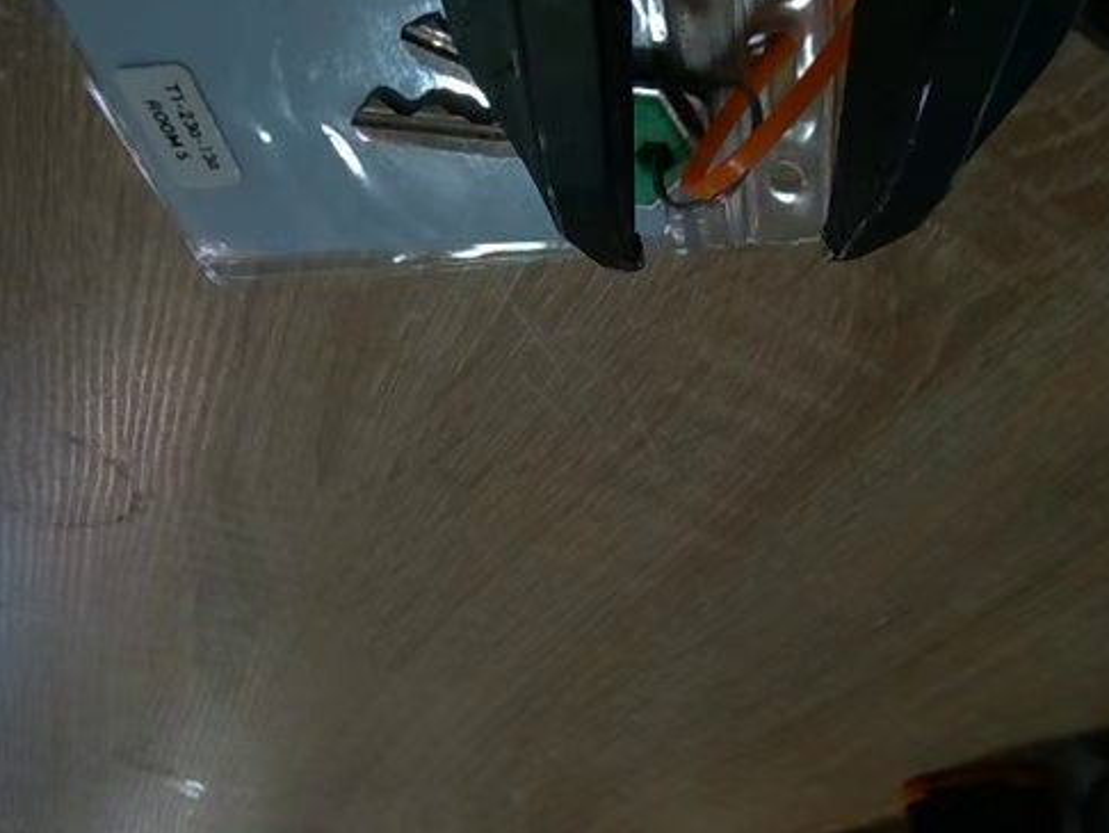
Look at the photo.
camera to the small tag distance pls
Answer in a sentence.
It's 14.6 cm away.
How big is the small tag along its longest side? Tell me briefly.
Looks like 2.3 cm.
